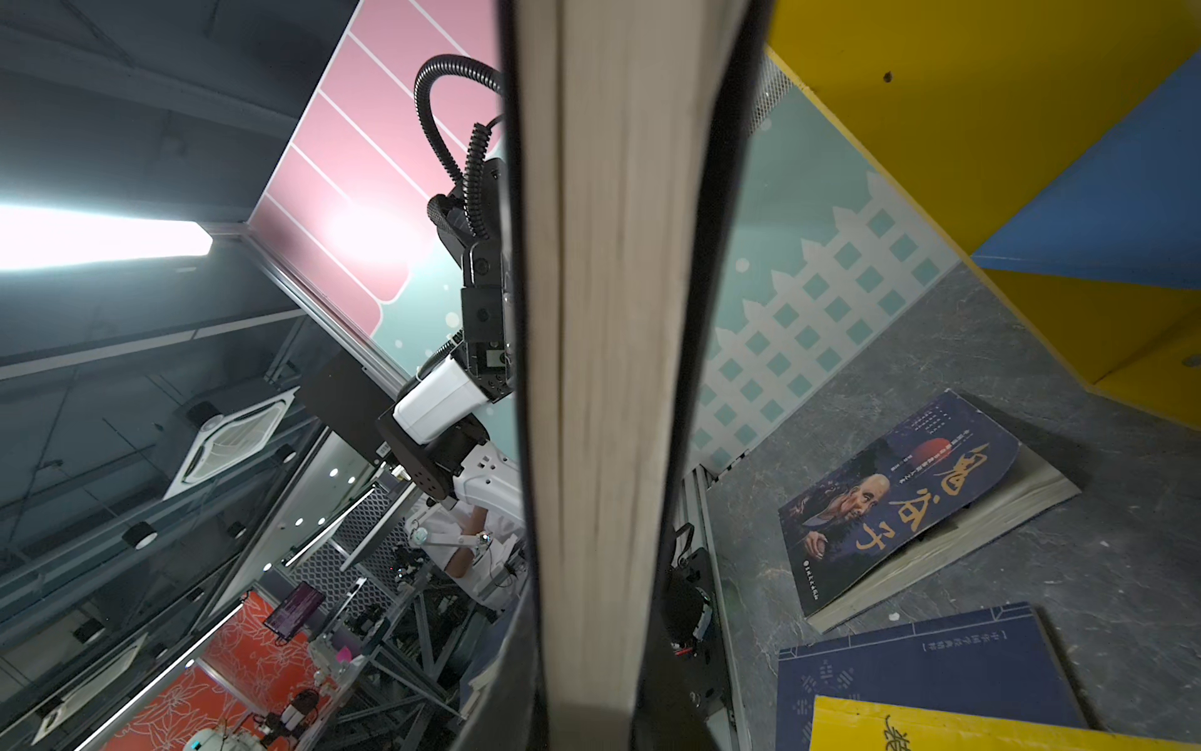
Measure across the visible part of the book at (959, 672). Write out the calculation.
Physical size ≈ 18.3 cm
Opposite edges: (778, 687), (1059, 664)
Size in pixels = √((1059 - 778)² + (687 - 664)²) = 282 px
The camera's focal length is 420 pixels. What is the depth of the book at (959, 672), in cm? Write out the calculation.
Distance from the camera = focal length × physical size / size in pixels = 420 × 18.3 / 282 = 27.3 cm
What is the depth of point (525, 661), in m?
0.07
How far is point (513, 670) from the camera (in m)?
0.07
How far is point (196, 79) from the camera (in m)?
1.96
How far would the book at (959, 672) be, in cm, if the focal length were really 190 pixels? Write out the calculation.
Distance from the camera = focal length × physical size / size in pixels = 190 × 18.3 / 282 = 12.3 cm
